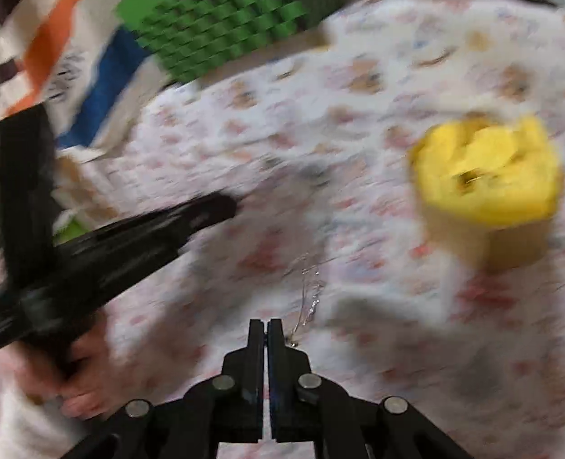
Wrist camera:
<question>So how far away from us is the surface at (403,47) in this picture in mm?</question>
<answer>About 170 millimeters</answer>
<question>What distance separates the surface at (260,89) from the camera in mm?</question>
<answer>About 260 millimeters</answer>
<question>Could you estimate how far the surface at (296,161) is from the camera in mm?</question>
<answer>About 314 millimeters</answer>
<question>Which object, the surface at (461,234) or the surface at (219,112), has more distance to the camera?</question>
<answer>The surface at (219,112)</answer>
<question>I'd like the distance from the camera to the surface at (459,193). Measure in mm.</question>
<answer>About 174 millimeters</answer>
